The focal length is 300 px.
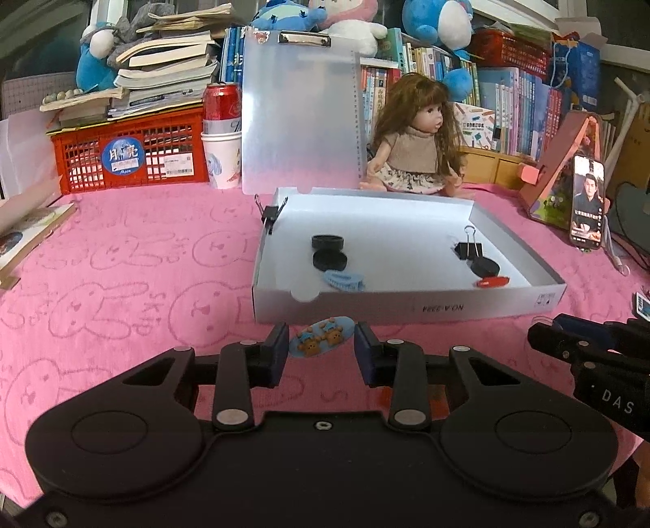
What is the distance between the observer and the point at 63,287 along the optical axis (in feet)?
0.77

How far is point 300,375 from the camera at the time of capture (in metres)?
0.19

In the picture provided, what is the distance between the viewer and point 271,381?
3.79 inches

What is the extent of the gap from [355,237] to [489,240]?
0.20m

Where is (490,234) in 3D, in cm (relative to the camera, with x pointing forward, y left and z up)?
(38.5, -23.8, 3.0)

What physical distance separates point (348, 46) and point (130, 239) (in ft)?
1.70

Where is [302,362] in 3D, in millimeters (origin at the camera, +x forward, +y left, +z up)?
(201, 15, -74)

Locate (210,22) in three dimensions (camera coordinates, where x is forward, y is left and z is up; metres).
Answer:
(0.409, 0.208, 0.431)

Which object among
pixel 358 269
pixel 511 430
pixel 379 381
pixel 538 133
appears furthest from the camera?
pixel 538 133

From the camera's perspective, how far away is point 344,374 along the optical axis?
0.19m

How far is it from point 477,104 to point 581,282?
0.51 metres

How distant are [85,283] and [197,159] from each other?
350 millimetres

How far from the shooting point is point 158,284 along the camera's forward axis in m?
0.26

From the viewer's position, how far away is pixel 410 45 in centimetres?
53.8

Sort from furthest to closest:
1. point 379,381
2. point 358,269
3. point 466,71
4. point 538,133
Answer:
point 538,133
point 466,71
point 358,269
point 379,381

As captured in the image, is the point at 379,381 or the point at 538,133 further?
the point at 538,133

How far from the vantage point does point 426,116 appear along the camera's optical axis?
0.47m

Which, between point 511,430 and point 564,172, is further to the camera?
point 564,172

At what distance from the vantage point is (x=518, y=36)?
483 mm

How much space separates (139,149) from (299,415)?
24.22 inches

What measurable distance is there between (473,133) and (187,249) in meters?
0.63

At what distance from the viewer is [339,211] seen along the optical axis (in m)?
0.42

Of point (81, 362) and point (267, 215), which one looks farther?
point (267, 215)
